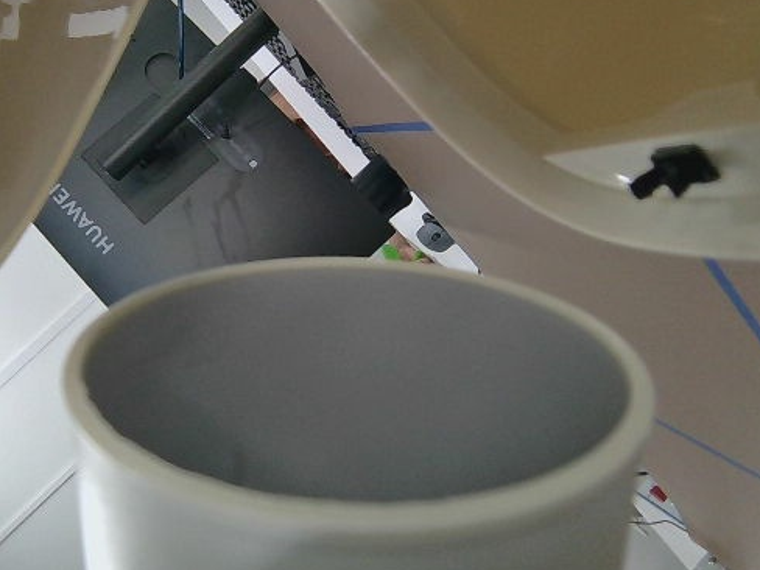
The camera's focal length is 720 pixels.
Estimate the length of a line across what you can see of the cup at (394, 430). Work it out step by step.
Physical span ≈ 8.2 cm
Endpoints: (80, 430), (650, 430)
Apparent span = 650 - 80 = 570 px
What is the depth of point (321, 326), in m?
0.150
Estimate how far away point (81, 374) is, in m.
0.115
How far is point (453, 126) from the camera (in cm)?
18.0
